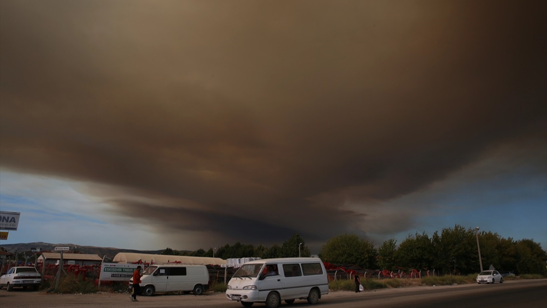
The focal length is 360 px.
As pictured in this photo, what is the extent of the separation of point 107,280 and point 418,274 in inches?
1853

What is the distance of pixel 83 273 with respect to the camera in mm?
28688

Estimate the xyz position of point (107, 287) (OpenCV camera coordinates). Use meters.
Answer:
(-12.57, 10.08, 27.08)

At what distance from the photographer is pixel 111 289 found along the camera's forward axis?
26.8 meters

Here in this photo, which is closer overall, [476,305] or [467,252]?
[476,305]

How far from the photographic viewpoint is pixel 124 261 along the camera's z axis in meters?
67.4

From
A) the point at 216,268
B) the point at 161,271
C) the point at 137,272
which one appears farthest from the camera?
the point at 216,268

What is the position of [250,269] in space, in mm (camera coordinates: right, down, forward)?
(-1173, 5801, 18062)

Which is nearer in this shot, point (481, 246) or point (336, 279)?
point (336, 279)

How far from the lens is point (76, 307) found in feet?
54.1

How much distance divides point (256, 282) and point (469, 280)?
50.6m

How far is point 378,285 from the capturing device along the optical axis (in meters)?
37.3

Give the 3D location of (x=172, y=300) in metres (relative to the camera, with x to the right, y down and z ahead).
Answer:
(-6.12, 8.90, 21.80)

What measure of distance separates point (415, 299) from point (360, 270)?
124ft

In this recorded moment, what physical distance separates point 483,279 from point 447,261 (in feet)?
86.2

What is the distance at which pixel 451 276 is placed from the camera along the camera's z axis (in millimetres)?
53625

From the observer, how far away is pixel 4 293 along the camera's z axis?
24375 millimetres

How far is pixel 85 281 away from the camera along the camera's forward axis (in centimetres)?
2705

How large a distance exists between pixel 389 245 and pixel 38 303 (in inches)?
2882

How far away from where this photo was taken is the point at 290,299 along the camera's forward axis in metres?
19.4

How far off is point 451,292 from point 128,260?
57.2 metres

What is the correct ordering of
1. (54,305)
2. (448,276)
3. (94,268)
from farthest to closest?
(448,276)
(94,268)
(54,305)

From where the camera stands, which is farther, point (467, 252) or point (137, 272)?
point (467, 252)
